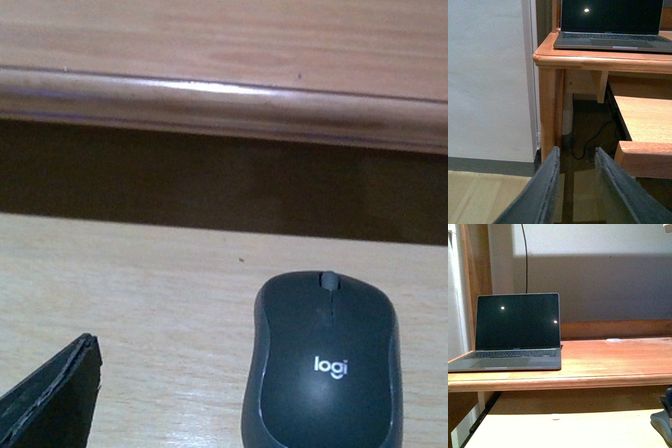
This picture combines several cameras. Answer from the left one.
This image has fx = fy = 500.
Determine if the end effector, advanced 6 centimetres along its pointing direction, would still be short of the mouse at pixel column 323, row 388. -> nope
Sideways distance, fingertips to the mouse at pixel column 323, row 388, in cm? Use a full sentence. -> The sideways correction needed to align the end effector with the mouse at pixel column 323, row 388 is 1.4 centimetres to the right.
